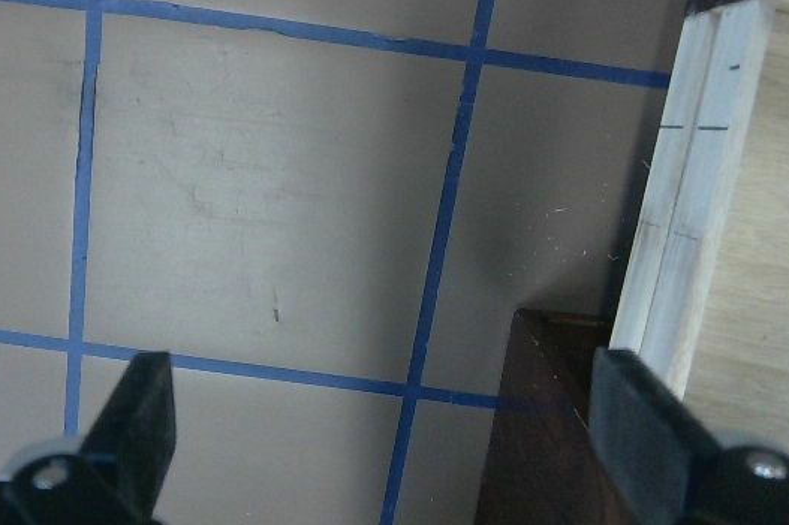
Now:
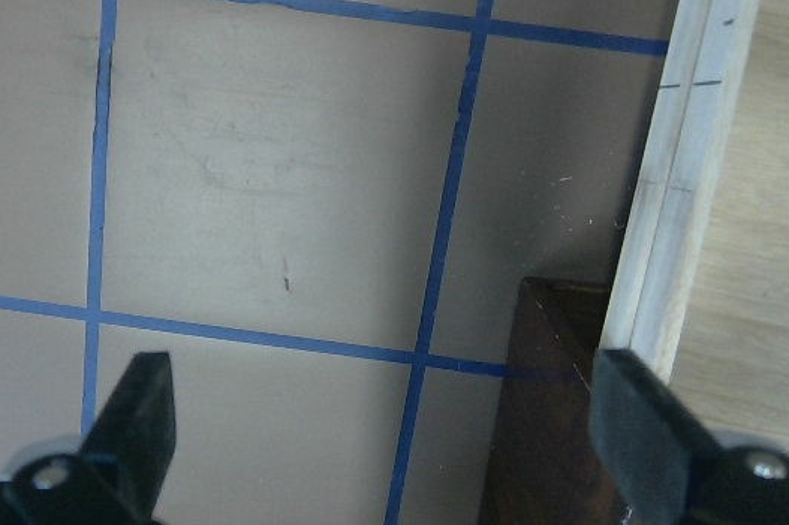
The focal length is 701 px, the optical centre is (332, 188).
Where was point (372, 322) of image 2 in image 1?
[362, 354]
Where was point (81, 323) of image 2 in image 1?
[62, 355]
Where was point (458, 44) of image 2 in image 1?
[453, 73]
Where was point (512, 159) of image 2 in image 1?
[507, 190]
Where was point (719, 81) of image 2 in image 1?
[725, 128]
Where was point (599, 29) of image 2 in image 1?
[595, 59]
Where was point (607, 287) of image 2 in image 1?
[604, 323]
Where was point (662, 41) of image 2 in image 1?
[658, 73]
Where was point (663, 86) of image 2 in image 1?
[665, 125]
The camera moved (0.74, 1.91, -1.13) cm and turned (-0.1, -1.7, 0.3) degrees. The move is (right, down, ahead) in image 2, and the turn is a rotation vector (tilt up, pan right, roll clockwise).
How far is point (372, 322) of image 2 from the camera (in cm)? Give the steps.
In image 1: (362, 354)
Lens distortion: small
With the camera's turn undone = (362, 354) rotated by (0.1, 1.7, -0.3) degrees = (384, 353)
Disparity in y = 353 - 322 = 31 px
Pixels from centre = 353 - 188 = 165 px
Depth = (focal length · move down - pixels from centre · move ahead) / disparity = (701 · 1.91 - 165 · (-1.13)) / 31 = (1338.91 - (-186.45)) / 31 = 1525.36 / 31 = 49.2 cm
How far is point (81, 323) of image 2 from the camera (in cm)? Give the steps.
In image 1: (62, 355)
Lens distortion: small
With the camera's turn undone = (62, 355) rotated by (0.1, 1.7, -0.3) degrees = (87, 353)
Disparity in y = 353 - 323 = 30 px
Pixels from centre = 353 - 188 = 165 px
Depth = (focal length · move down - pixels from centre · move ahead) / disparity = (701 · 1.91 - 165 · (-1.13)) / 30 = (1338.91 - (-186.45)) / 30 = 1525.36 / 30 = 50.8 cm
